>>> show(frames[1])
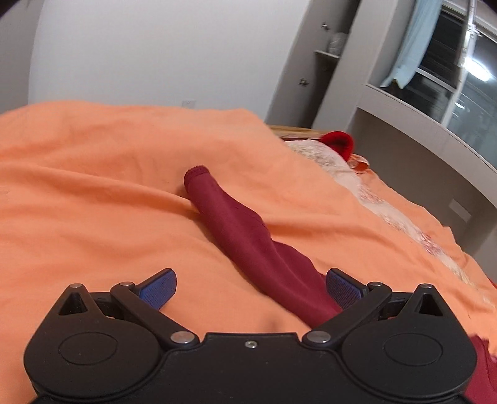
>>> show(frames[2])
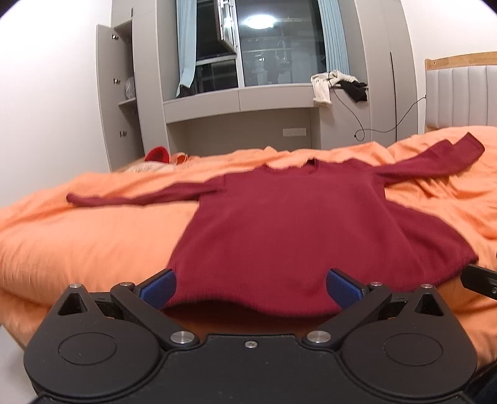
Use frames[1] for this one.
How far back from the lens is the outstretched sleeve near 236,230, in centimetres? 24.8 cm
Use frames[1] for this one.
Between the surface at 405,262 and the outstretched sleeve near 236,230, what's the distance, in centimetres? 30.4 cm
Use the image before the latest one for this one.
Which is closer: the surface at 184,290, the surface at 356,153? the surface at 184,290
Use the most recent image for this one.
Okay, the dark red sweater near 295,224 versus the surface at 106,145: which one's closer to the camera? the dark red sweater near 295,224
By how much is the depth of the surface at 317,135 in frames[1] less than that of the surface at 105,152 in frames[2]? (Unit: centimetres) 76.0 cm
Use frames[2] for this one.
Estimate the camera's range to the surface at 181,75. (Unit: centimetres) 198.9 cm
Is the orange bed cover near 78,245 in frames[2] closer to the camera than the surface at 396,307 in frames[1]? no
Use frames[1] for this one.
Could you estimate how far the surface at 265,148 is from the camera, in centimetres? 41.1 cm
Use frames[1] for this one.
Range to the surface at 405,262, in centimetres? 34.0 cm
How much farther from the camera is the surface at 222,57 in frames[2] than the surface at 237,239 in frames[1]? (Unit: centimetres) 195.0 cm
